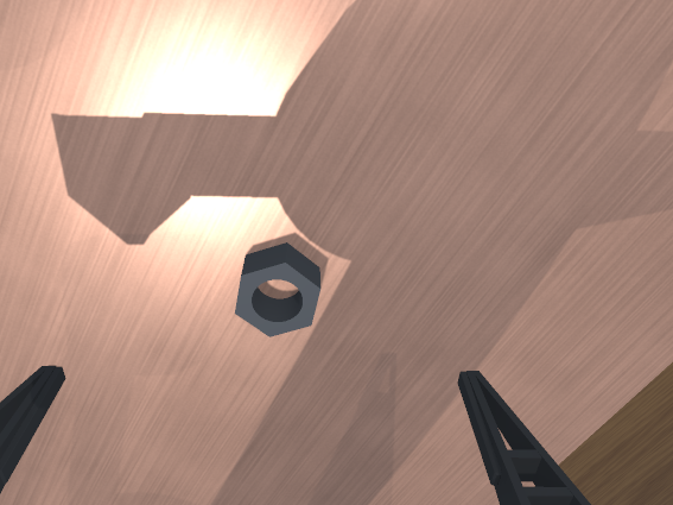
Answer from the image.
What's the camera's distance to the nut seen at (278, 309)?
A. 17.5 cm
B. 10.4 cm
A.

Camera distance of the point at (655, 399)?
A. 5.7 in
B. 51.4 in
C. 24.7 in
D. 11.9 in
B.

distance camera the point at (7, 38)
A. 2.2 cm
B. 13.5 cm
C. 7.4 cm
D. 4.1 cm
B.

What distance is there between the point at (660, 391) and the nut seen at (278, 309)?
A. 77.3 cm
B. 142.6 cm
B.

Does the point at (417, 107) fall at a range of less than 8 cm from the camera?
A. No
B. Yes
A.

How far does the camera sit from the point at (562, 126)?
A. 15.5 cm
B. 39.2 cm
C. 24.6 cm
A.

